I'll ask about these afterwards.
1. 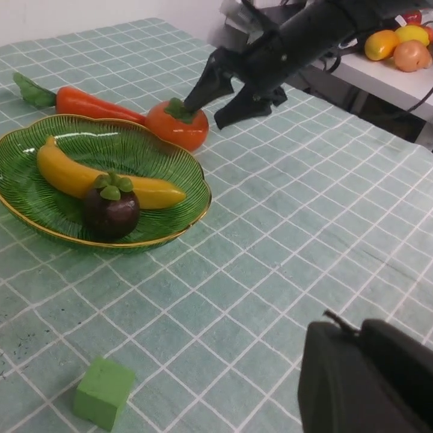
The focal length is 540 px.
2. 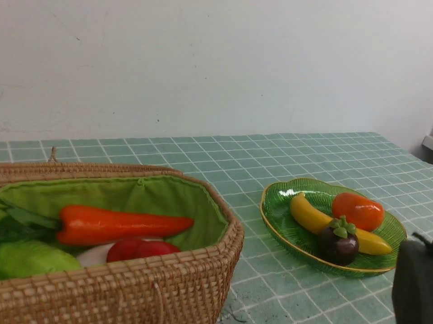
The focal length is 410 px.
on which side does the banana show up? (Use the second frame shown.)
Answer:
Right
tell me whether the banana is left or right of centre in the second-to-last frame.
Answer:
Left
